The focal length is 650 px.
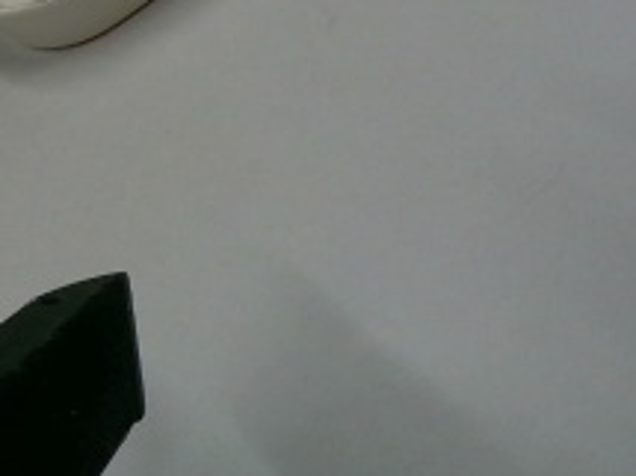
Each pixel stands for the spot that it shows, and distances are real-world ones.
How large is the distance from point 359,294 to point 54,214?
0.08 metres

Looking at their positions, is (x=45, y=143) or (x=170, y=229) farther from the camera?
(x=45, y=143)

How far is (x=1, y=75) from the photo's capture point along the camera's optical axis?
0.20 meters

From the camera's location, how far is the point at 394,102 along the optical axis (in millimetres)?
149

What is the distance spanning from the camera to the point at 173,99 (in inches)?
6.69

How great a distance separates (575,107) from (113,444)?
0.11 m

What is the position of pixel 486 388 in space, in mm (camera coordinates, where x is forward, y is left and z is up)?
(105, -28, -25)

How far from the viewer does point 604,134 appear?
128 millimetres

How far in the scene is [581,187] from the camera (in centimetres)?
12.2

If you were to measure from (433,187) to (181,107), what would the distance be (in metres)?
0.07

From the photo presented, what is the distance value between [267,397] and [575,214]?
0.220 feet

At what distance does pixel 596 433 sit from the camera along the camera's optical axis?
97 millimetres

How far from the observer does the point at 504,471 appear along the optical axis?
97mm

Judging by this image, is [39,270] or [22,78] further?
[22,78]

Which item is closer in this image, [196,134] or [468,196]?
[468,196]

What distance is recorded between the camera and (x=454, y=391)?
4.20 inches

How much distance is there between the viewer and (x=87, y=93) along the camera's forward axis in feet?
0.59

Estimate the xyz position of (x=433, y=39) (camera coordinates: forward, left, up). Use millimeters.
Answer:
(157, -29, 49)

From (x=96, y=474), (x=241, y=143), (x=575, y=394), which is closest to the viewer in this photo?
(x=96, y=474)

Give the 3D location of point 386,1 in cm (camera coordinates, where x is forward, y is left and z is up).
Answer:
(17.0, -1.8, 6.3)

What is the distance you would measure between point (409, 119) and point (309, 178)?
26mm

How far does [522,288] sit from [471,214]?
0.02m

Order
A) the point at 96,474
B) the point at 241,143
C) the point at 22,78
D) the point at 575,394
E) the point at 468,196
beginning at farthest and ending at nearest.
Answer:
the point at 22,78, the point at 241,143, the point at 468,196, the point at 575,394, the point at 96,474
